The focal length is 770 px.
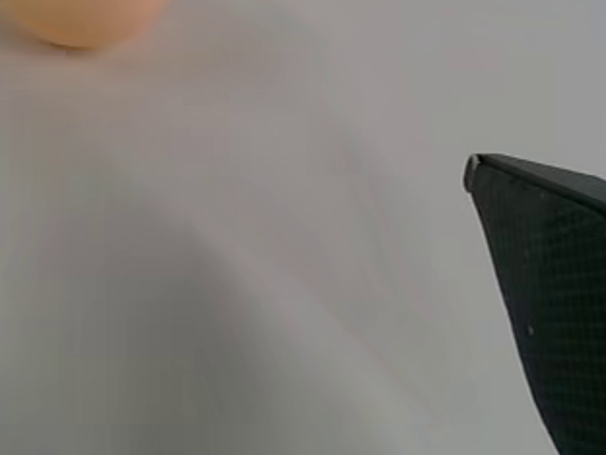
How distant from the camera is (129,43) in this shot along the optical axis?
186 millimetres

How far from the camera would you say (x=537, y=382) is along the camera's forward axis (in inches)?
3.67

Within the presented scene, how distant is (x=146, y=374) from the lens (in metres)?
0.13

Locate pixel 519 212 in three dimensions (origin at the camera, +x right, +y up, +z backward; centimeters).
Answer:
(2.5, 0.2, -9.7)

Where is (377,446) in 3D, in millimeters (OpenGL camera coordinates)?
(11, -35, -133)

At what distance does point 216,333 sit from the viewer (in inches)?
5.52

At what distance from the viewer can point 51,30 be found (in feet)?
0.53

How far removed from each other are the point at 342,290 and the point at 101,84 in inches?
3.01

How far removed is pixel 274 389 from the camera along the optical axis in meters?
0.14

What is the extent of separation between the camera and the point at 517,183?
98 millimetres

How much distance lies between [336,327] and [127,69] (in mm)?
84

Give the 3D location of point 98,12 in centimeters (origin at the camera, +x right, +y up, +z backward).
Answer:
(-4.3, 4.6, -15.5)

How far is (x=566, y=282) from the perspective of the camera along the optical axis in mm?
87

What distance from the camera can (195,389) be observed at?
0.434 feet
